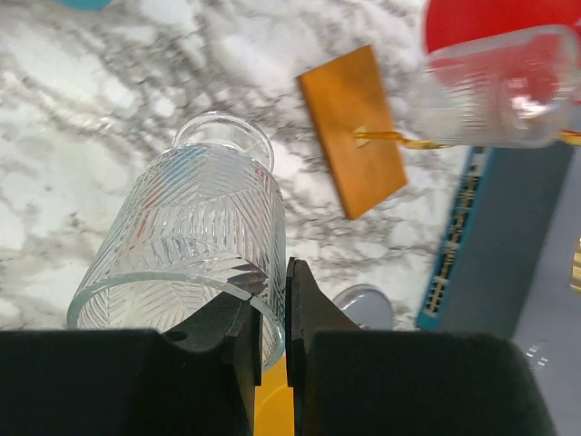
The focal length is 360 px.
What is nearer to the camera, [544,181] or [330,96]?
[330,96]

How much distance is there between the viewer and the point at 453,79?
0.22 meters

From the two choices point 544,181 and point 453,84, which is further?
point 544,181

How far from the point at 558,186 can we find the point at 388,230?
45.8 centimetres

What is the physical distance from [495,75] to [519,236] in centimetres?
63.5

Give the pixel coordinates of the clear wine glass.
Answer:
[185,231]

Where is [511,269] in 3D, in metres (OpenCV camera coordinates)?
(0.449, 0.097, 0.727)

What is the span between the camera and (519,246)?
72.6 cm

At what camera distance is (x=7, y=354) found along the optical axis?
0.03 meters

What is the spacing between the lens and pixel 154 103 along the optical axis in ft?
1.24

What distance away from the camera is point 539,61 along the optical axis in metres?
0.19

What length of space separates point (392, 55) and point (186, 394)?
573 mm

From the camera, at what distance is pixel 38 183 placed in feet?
1.11

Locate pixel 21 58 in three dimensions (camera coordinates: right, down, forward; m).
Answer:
(-0.244, -0.147, 0.316)

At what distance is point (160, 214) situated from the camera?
113 millimetres

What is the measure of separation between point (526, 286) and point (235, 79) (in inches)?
29.38

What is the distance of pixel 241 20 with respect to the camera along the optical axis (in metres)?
0.40

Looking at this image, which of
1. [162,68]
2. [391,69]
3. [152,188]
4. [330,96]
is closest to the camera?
[152,188]
